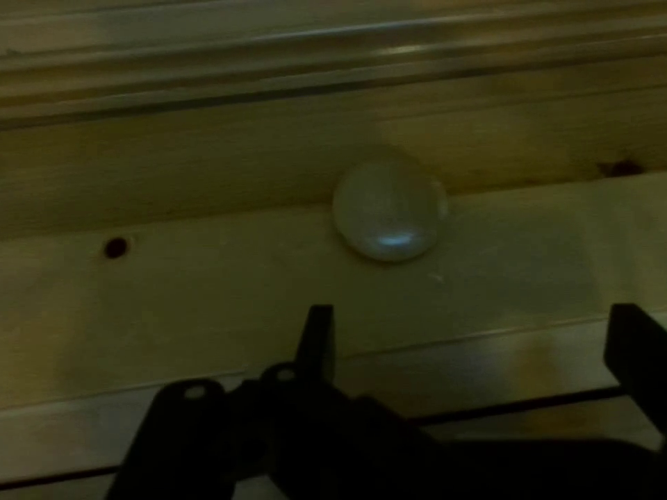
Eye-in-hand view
Which of these is closer to the viewer: the surface at [64, 156] or the surface at [379, 209]? -> It looks like the surface at [379, 209] is nearer.
Tell me if the round wooden knob near [389, 210] is nearer to the camera than 20in. -> yep
Which sits in front relative to the camera, the surface at [65, 267] or the surface at [58, 46]? -> The surface at [65, 267].
At what distance from the camera does the surface at [366, 132] appear? In inches, please. -> 9in from the camera.
What's the camera's distance to the surface at [420, 267]? In inches, please. -> Approximately 8in.
